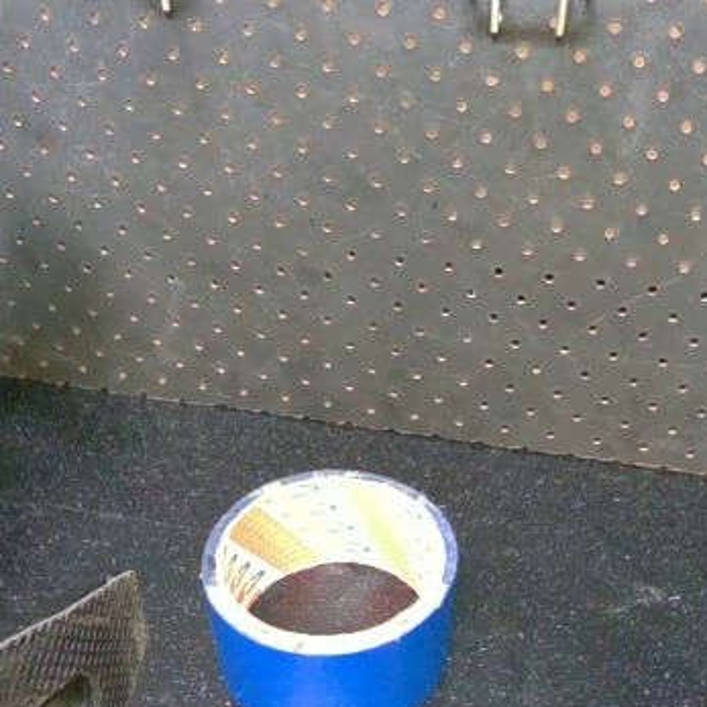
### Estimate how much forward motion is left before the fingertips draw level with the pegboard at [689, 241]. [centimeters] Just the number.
24

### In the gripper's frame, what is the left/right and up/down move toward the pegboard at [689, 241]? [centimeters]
right: 11; down: 2

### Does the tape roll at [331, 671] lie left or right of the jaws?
left

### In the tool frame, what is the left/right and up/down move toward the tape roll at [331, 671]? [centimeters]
left: 4; down: 11

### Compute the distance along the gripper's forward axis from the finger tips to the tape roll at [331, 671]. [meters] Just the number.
0.07

